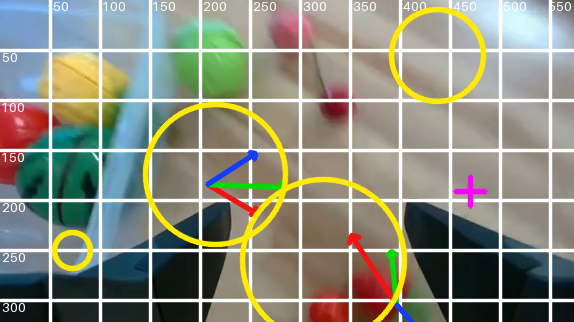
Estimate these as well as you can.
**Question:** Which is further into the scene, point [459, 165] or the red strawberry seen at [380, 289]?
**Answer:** point [459, 165]

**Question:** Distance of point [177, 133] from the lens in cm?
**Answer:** 21.9cm

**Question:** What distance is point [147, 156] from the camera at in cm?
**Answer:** 21.6cm

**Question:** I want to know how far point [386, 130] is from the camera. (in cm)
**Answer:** 20.8cm

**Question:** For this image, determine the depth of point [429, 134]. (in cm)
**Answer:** 20.5cm

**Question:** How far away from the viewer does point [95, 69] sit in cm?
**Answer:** 18.9cm

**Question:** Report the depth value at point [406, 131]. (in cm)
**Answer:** 20.6cm

